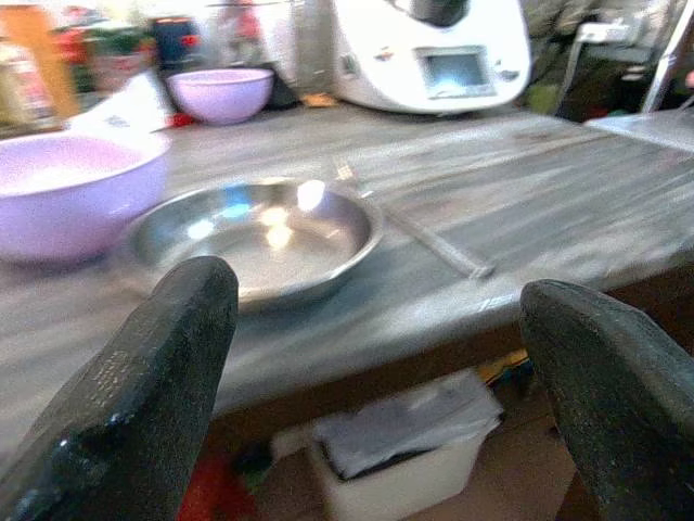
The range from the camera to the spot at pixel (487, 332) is twenty-seven centimetres.
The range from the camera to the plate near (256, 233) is thirty-two centimetres.
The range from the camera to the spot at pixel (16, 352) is twenty-three centimetres.
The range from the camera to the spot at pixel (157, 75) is sixty-six centimetres.
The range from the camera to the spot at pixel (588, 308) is eight centimetres.
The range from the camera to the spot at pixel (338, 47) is sixty-eight centimetres.
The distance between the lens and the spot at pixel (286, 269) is twenty-nine centimetres.
